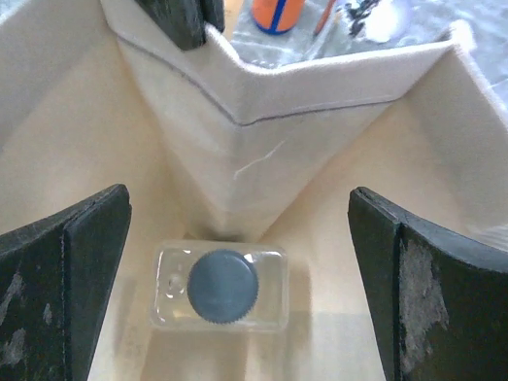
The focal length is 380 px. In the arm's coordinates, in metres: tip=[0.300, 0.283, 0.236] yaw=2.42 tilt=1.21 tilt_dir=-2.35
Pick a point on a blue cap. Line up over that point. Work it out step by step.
Blue cap: pixel (221, 288)
Going straight down, the gripper lands at: (227, 222)
Gap right in the image: about -0.005 m
Gap up in the image: about -0.038 m
Image right, in the arm's axes = (cos(yaw), sin(yaw)) = (cos(2.42), sin(2.42)) = (-0.751, 0.661)
Image up, in the arm's axes = (-sin(yaw), cos(yaw)) = (-0.661, -0.751)
Move = gap right * image right + gap up * image up = -0.005 * (-0.751, 0.661) + (-0.038) * (-0.661, -0.751) = (0.029, 0.025) m
Target = tip + move = (0.300, 0.283) + (0.029, 0.025) = (0.329, 0.308) m
Length of the move = sqrt(0.029^2 + 0.025^2) = 0.038 m
Lined up before moving (within 0.02 m)? 0.038 >= 0.02, so no
